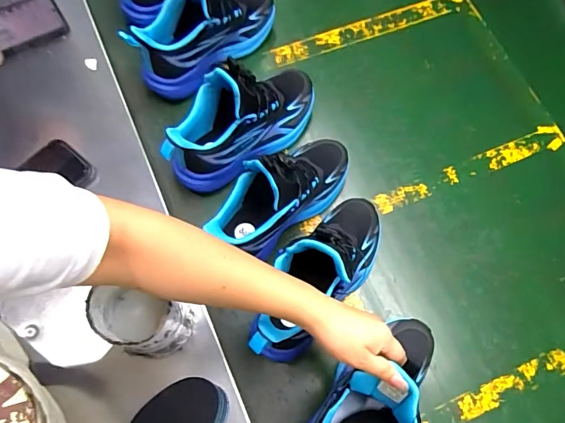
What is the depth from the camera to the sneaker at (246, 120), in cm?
57.5
